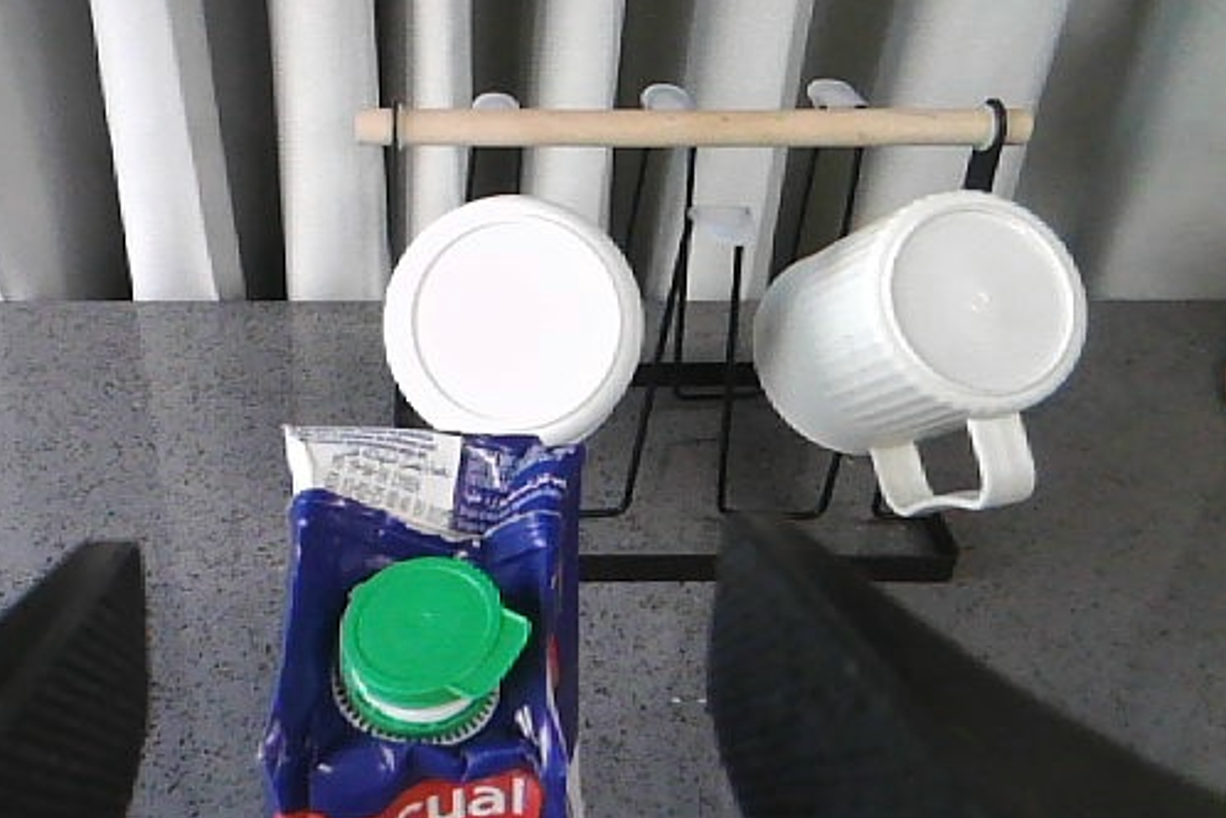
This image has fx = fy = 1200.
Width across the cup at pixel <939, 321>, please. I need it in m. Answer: Something like 0.109 m.
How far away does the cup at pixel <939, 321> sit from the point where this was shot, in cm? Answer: That's 39.1 cm.
